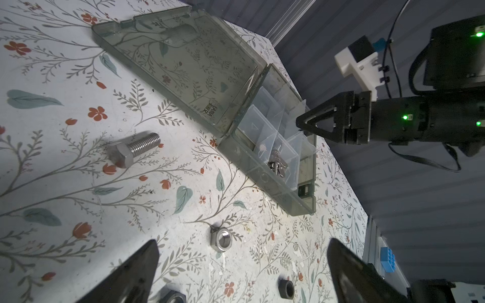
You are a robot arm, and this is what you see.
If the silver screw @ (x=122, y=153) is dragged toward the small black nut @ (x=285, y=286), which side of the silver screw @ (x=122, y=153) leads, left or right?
right
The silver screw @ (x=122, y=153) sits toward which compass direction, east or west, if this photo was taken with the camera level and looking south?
east
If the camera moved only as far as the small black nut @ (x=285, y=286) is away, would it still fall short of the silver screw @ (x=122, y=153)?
no
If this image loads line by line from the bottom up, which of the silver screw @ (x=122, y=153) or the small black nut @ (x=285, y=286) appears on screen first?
the small black nut
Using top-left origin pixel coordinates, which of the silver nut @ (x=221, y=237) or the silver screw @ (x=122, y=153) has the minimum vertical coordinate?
the silver screw
